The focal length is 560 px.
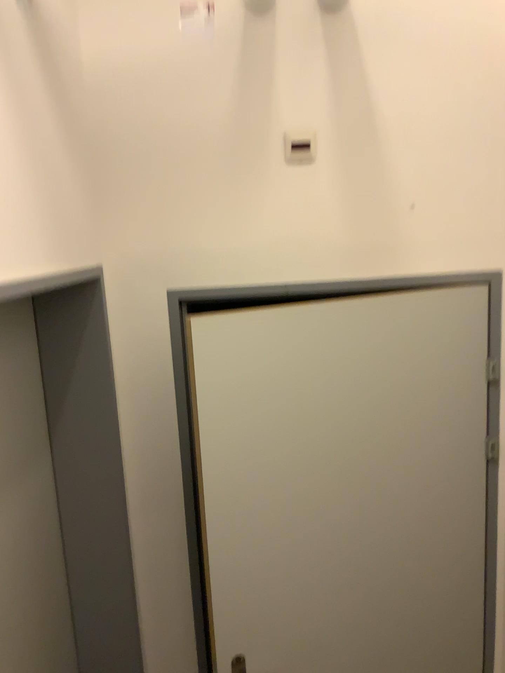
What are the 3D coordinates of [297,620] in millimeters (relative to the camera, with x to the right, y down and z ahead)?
(126, 801, 1531)

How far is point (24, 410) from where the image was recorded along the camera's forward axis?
57.1 inches

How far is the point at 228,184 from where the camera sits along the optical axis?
1.62m

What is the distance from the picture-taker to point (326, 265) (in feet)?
5.44

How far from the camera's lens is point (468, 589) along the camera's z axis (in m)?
1.80

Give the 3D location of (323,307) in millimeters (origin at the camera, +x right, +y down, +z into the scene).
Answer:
(185, -55, 1432)

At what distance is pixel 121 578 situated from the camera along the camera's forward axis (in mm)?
1695

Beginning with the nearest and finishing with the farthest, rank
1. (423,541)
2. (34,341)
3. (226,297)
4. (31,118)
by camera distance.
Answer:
(31,118)
(226,297)
(34,341)
(423,541)

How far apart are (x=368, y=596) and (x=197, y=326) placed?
964mm

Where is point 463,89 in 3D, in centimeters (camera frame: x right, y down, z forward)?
(60, -68, 158)

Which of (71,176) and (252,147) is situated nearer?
(71,176)

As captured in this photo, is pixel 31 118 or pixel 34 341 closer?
pixel 31 118

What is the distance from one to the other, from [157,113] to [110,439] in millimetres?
947

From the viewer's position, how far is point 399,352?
1.56 meters

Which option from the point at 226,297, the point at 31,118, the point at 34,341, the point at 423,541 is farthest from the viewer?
the point at 423,541

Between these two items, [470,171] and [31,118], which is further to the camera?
[470,171]

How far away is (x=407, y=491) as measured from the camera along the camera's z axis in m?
1.63

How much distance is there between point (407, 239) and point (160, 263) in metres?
0.74

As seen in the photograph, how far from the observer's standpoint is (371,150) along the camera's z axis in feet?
5.26

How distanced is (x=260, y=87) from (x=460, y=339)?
927mm

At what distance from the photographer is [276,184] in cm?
162

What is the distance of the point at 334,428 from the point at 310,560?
14.6 inches

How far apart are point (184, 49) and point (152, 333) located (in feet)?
2.68
